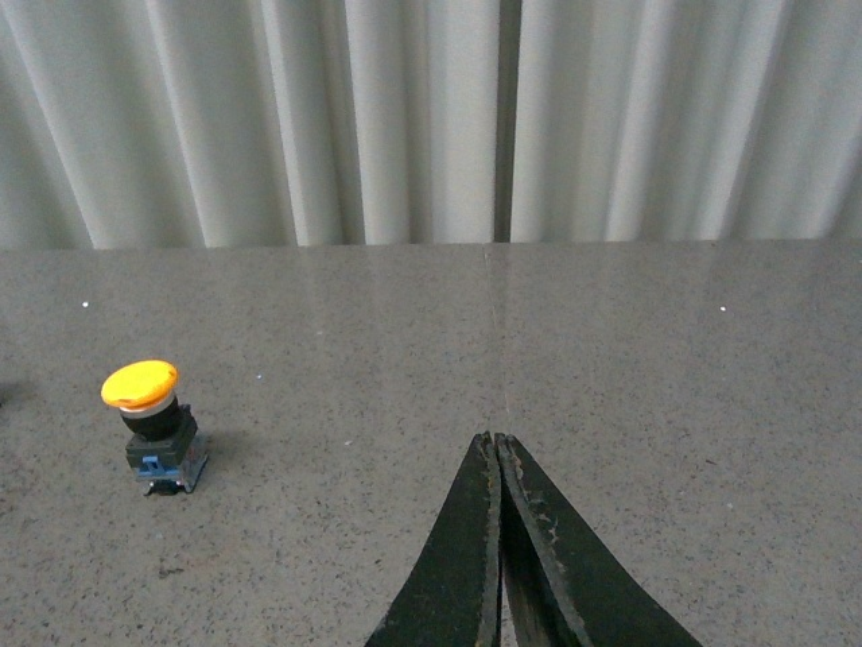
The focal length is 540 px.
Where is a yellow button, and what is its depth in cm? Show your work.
Location: (139, 384)
Opposite edges: (104, 384), (175, 384)
Size in pixels = 175 - 104 = 71 px
Real size ~ 3.7 cm
Distance = focal length * real size / size in pixels = 540 * 3.7 / 71 = 28.1 cm
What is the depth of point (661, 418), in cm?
37.1
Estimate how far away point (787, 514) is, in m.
0.301
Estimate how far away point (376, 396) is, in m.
0.397
